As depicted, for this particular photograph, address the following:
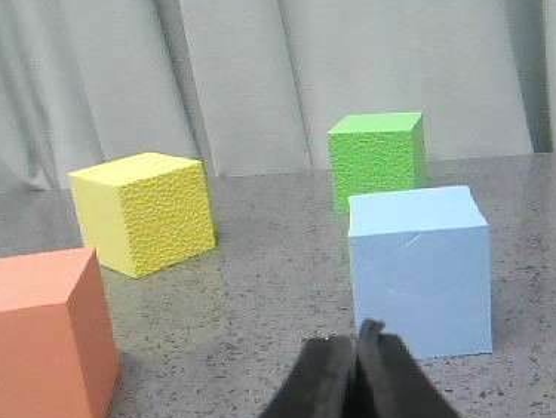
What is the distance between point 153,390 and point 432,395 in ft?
0.822

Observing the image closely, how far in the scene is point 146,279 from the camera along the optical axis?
453mm

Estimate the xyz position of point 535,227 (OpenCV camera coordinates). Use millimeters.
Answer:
(164, 12, 451)

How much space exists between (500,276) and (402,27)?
0.291 metres

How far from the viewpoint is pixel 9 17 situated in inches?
26.11

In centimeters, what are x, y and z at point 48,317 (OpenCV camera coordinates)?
(-8.3, 4.0, 27.6)

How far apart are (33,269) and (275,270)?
0.160 metres

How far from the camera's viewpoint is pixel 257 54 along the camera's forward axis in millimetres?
617

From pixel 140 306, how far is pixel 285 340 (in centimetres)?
10.1

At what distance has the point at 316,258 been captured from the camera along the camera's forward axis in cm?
44.8

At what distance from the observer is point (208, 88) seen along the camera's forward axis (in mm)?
631

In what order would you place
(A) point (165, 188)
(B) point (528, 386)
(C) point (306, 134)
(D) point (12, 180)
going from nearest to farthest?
(B) point (528, 386) < (A) point (165, 188) < (C) point (306, 134) < (D) point (12, 180)

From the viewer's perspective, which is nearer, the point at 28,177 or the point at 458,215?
the point at 458,215

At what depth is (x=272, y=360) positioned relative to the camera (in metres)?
0.335

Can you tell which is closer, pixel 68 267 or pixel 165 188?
pixel 68 267

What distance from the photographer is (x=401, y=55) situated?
617 millimetres

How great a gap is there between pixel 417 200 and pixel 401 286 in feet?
0.160

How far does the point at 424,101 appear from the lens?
2.042 feet

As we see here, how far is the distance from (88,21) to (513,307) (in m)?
0.438

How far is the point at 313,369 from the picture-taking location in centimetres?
10.3

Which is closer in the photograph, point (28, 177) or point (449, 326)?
point (449, 326)

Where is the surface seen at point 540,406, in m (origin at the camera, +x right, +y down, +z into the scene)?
(0.101, 0.076, 0.273)

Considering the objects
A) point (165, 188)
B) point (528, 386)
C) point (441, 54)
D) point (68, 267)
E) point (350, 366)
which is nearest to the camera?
point (350, 366)
